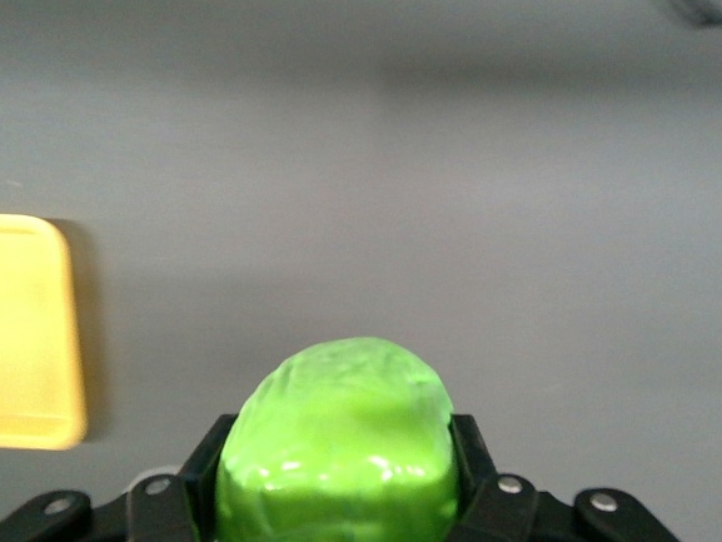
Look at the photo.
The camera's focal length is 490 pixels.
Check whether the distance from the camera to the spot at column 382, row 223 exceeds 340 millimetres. yes
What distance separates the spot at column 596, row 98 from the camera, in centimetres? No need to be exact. The camera is 46 centimetres from the spot at column 596, row 98.
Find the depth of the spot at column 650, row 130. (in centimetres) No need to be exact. It's roughly 46 centimetres from the lens.
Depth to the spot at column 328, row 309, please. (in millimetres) Its depth is about 520 millimetres.
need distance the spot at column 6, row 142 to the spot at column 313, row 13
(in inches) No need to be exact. Looks like 14 inches.
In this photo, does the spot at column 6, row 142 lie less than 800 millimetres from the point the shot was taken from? yes
